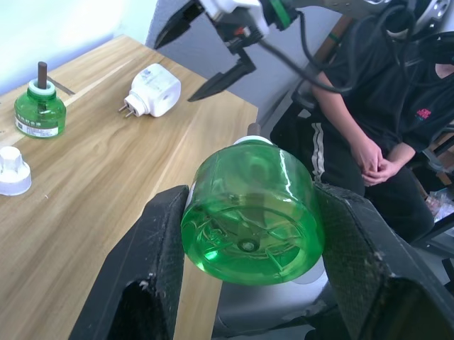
(1) Moving the translucent green plastic bottle near x=250, y=216 and the white rounded plug-in heater only sideways so that one eclipses the other as seen from the camera, which gets eclipsed, the white rounded plug-in heater or the translucent green plastic bottle near x=250, y=216?
A. the white rounded plug-in heater B. the translucent green plastic bottle
Solution: A
(2) Which vertical edge of the picture, left or right, is furthest from the white rounded plug-in heater?
A. left B. right
Solution: B
(3) If the white rounded plug-in heater is going to bump into the translucent green plastic bottle near x=250, y=216 by moving sideways, it has to move which way in the picture, left or right?
A. left B. right
Solution: B
(4) With two side-by-side cameras at this spot, which would have the bigger pixel offset between views: the white rounded plug-in heater or the translucent green plastic bottle near x=250, y=216?
A. the translucent green plastic bottle B. the white rounded plug-in heater
Solution: A
(5) If a printer prints this photo starting from its top edge, which of the translucent green plastic bottle near x=250, y=216 or the white rounded plug-in heater gets printed first?
A. the translucent green plastic bottle B. the white rounded plug-in heater
Solution: B
(6) If you slide a card upward over the picture from the bottom, which of the translucent green plastic bottle near x=250, y=216 or the white rounded plug-in heater disappears later?
A. the white rounded plug-in heater B. the translucent green plastic bottle
Solution: A
